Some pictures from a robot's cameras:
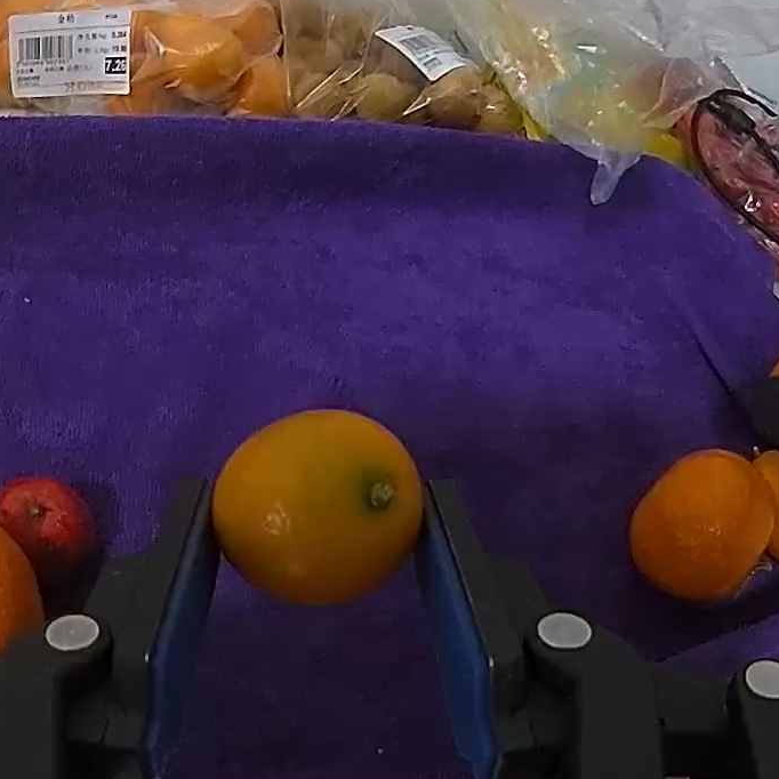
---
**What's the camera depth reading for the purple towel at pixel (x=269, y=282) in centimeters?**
23

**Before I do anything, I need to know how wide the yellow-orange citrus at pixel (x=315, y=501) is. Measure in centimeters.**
3

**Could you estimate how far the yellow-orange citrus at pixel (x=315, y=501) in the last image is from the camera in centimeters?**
10

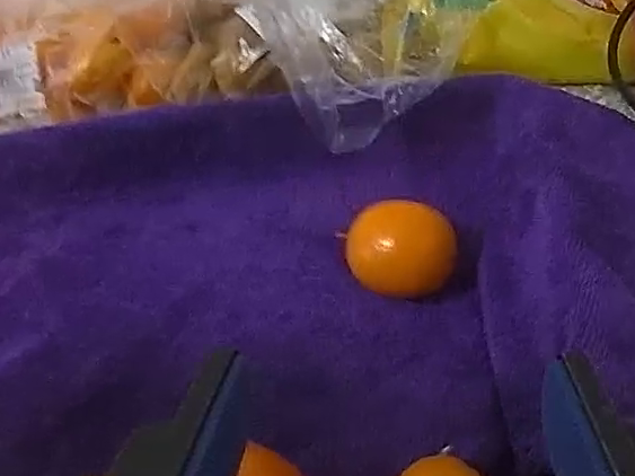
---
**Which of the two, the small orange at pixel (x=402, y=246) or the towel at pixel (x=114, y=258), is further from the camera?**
towel

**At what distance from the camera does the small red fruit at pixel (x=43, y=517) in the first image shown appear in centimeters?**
14

